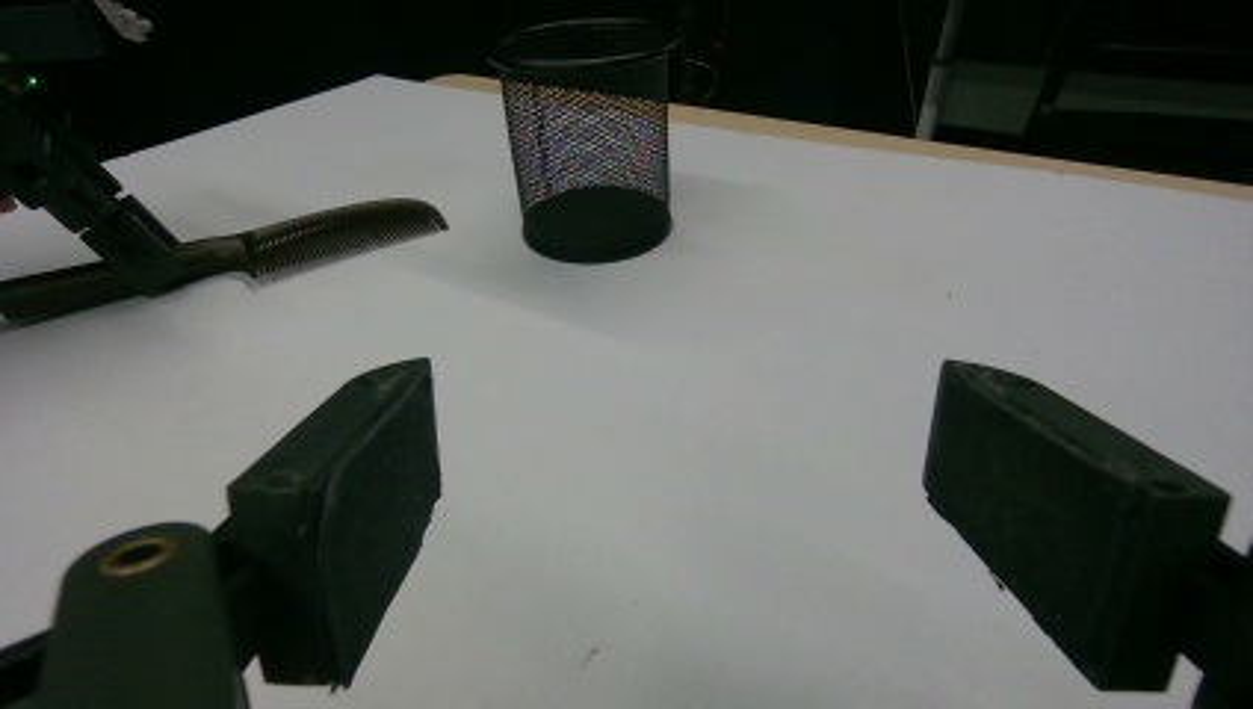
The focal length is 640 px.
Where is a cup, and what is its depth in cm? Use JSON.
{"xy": [586, 66], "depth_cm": 26.6}
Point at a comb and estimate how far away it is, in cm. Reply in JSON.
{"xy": [341, 231], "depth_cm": 35.5}
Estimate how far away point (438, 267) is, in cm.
33.4
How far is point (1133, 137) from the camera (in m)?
0.971
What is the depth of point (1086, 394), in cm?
23.6
